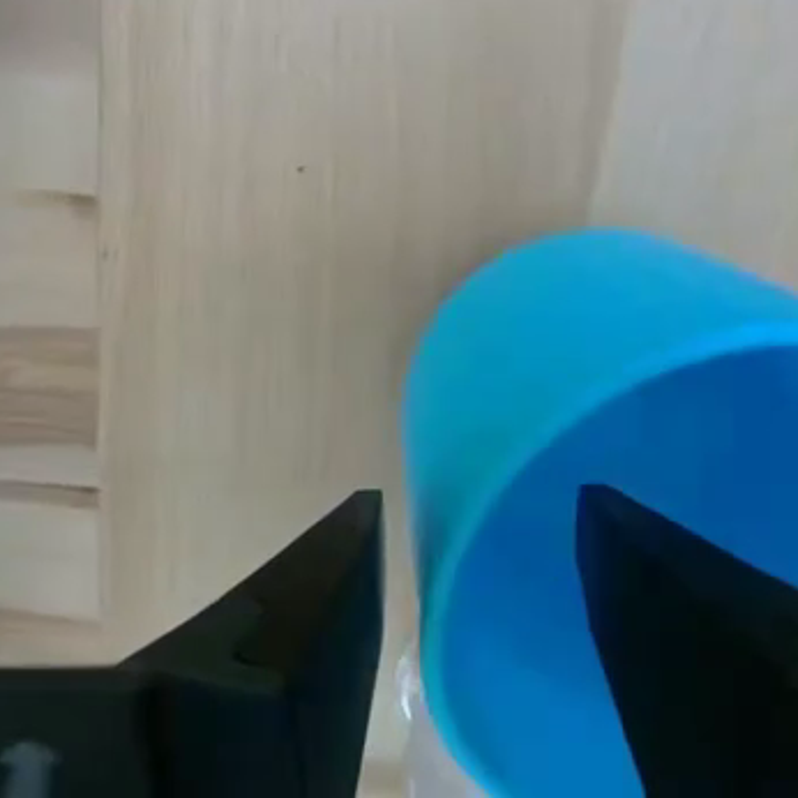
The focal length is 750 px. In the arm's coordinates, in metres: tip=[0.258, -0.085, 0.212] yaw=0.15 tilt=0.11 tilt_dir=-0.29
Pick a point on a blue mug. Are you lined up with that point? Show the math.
Blue mug: at (623, 367)
Going straight down, the gripper lands at: (423, 358)
Gap right in the picture ≈ 0.015 m
Gap up in the picture ≈ 0.027 m
Picture right, in the arm's axes = (cos(yaw), sin(yaw)) = (cos(0.15), sin(0.15)) = (0.989, 0.149)
Picture up, in the arm's axes = (-sin(yaw), cos(yaw)) = (-0.149, 0.989)
Move = gap right · picture right + gap up · picture up = 0.015 · (0.989, 0.149) + 0.027 · (-0.149, 0.989) = (0.011, 0.029) m
Goal = tip + move = (0.258, -0.085) + (0.011, 0.029) = (0.269, -0.056) m
Length of the move = √(0.011² + 0.029²) = 0.031 m
Lined up (within 0.02 m)? 0.031 ≥ 0.02, so no
